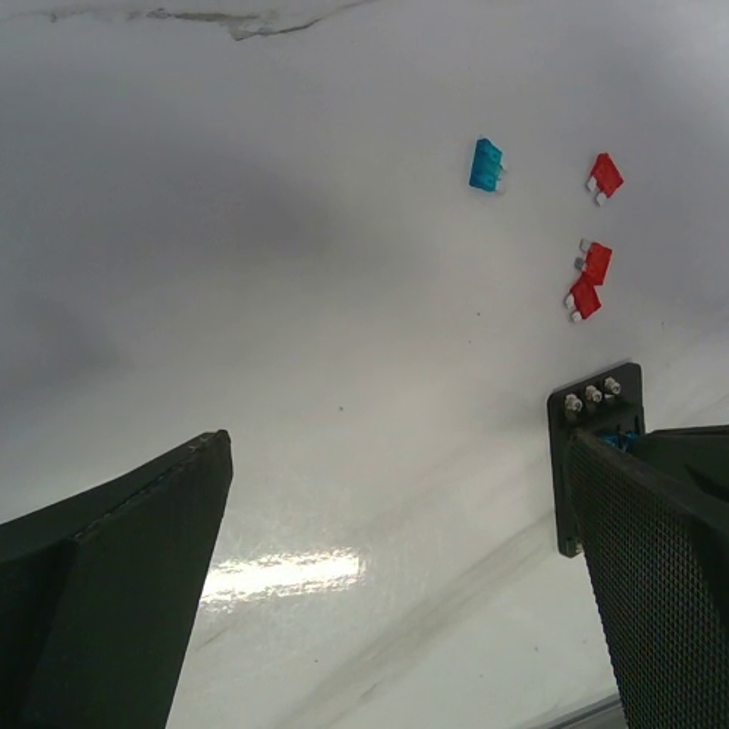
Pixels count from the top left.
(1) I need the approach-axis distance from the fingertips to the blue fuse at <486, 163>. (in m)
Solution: 0.134 meters
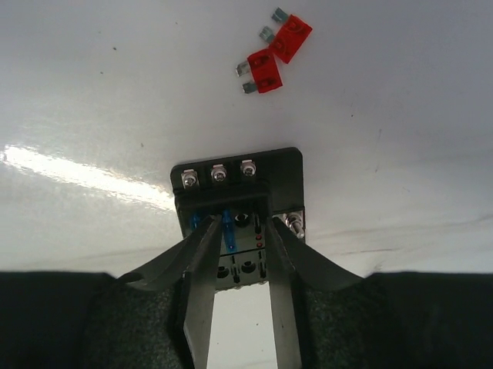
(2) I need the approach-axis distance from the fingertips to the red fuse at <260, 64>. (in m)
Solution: 0.054 meters
